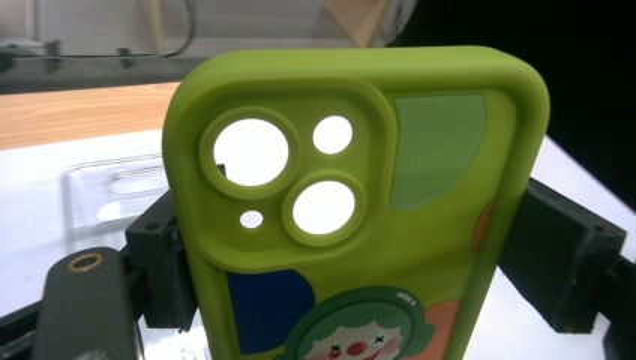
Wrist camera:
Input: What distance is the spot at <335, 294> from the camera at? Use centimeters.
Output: Approx. 8cm
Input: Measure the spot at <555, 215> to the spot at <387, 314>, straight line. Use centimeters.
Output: Approx. 5cm
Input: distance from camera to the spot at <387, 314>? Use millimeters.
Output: Approx. 85mm
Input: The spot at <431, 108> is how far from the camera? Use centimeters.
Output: Approx. 6cm
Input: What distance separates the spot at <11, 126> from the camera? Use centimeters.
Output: Approx. 32cm
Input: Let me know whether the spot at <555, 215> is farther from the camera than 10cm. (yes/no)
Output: No
